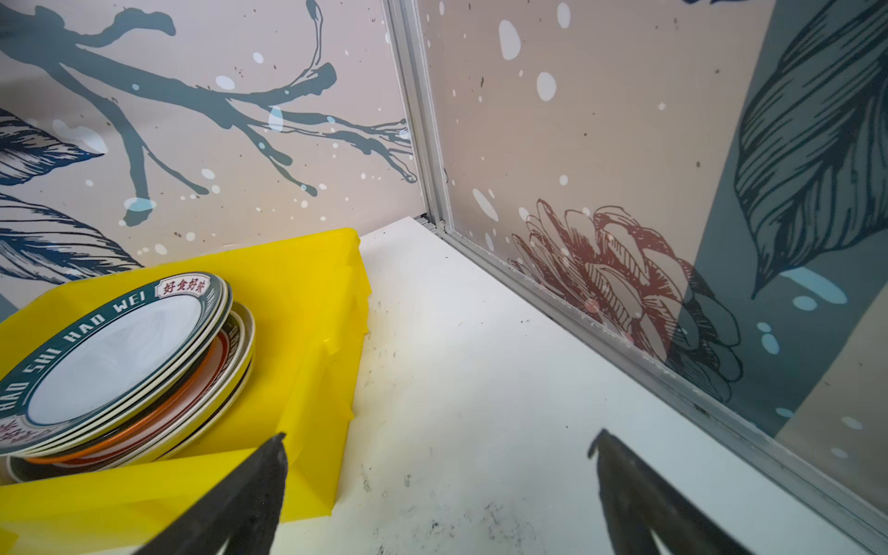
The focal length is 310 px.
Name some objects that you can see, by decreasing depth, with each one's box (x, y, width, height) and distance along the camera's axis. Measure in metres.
- yellow plastic bin: [0, 229, 370, 326], 0.383 m
- oval plate: [27, 321, 205, 143], 0.275 m
- oval plate: [5, 303, 249, 179], 0.274 m

